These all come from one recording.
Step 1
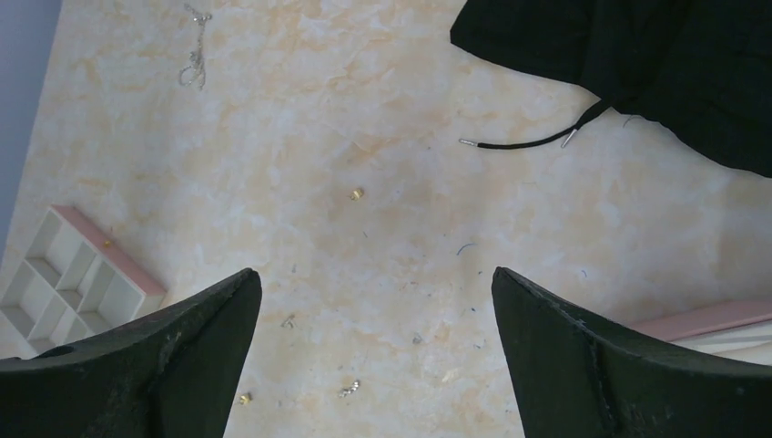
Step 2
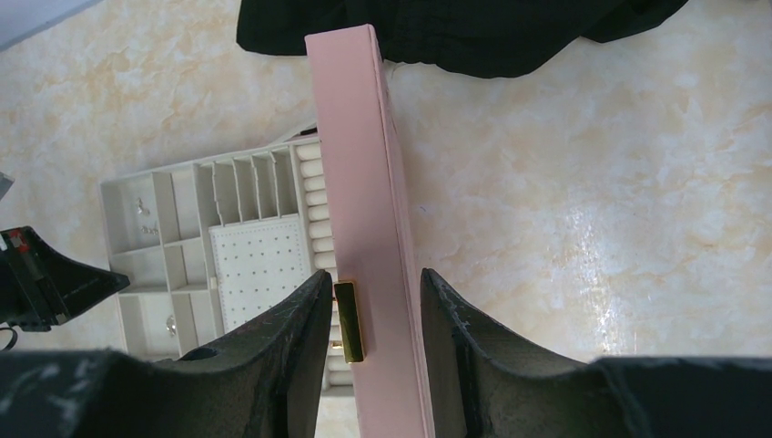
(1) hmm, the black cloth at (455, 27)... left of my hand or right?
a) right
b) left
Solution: a)
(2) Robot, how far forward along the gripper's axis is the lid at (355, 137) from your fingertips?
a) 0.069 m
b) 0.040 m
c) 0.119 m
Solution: b)
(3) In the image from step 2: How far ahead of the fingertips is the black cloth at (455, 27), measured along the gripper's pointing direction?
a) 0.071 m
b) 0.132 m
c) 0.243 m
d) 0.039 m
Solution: c)
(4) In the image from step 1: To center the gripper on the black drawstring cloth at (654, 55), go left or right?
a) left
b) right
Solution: b)
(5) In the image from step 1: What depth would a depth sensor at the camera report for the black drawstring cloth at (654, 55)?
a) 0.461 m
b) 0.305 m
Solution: b)
